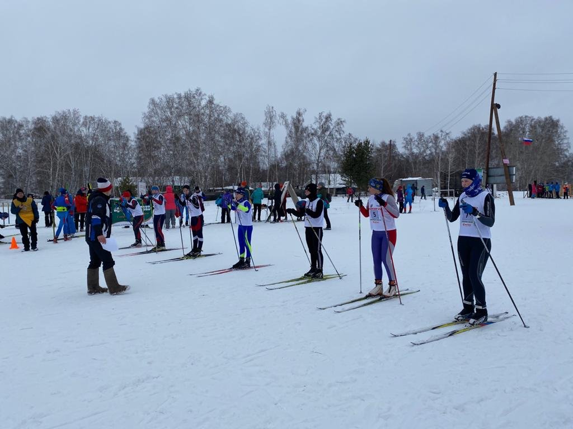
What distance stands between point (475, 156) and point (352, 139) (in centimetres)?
1886

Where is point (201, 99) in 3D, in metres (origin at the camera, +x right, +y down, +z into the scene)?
(-8.98, -12.16, 39.47)

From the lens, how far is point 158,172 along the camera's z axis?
4266 centimetres

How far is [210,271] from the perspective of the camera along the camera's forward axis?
26.9 ft

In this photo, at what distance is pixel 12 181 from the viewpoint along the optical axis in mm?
51406

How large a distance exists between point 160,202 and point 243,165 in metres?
34.8

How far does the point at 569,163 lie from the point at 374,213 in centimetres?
8197

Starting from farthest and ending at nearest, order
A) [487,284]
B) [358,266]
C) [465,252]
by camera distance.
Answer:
[358,266]
[487,284]
[465,252]

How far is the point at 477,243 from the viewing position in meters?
4.37

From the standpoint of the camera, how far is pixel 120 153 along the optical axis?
4634 centimetres

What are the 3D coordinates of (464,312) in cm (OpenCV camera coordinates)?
(218, 120, 460)

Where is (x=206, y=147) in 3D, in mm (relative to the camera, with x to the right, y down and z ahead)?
(-8332, -7046, 39188)

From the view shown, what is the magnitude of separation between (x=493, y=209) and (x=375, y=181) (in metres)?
1.87

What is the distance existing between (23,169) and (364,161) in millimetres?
40880

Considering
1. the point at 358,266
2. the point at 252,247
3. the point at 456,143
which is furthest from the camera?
the point at 456,143

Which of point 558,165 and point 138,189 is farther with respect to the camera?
point 558,165

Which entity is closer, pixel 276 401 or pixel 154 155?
pixel 276 401

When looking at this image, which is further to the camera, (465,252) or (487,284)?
(487,284)

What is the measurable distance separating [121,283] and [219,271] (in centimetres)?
197

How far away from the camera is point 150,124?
4188 cm

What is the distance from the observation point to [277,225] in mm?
17797

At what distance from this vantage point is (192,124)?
39.0 meters

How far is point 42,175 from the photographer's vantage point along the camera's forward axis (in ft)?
159
